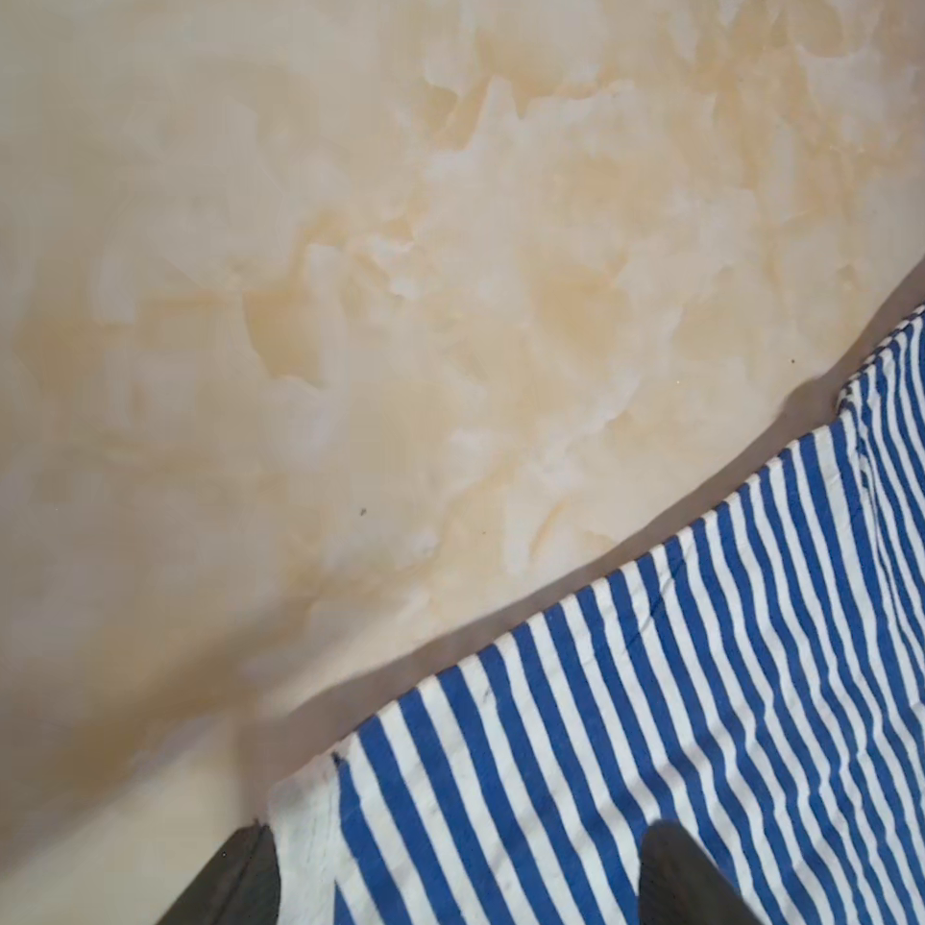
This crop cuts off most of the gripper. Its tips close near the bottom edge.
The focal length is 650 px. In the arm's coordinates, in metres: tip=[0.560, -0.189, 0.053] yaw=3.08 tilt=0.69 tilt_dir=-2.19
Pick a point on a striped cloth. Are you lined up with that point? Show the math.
Striped cloth: pixel (887, 676)
Spot straight below the gripper: (367, 801)
Offset right in the image ~ 0.173 m
Offset up in the image ~ 0.012 m
Image right, in the arm's axes = (cos(yaw), sin(yaw)) = (cos(3.08), sin(3.08)) = (-0.998, 0.062)
Image up, in the arm's axes = (-sin(yaw), cos(yaw)) = (-0.062, -0.998)
Move = offset right * image right + offset up * image up = 0.173 * (-0.998, 0.062) + 0.012 * (-0.062, -0.998) = (-0.173, -0.001) m
Goal = tip + move = (0.560, -0.189) + (-0.173, -0.001) = (0.387, -0.190) m
Length of the move = sqrt((-0.173)**2 + (-0.001)**2) = 0.173 m
Lined up (within 0.02 m)? 0.173 >= 0.02, so no
